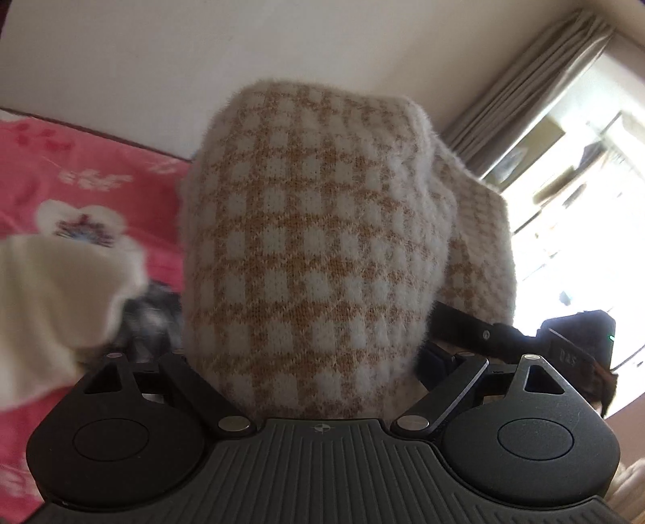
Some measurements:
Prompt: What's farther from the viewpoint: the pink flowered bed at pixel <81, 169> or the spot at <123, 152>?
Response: the spot at <123, 152>

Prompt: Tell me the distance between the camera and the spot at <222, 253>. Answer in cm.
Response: roughly 9 cm

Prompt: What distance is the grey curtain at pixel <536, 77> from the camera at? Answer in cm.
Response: roughly 112 cm

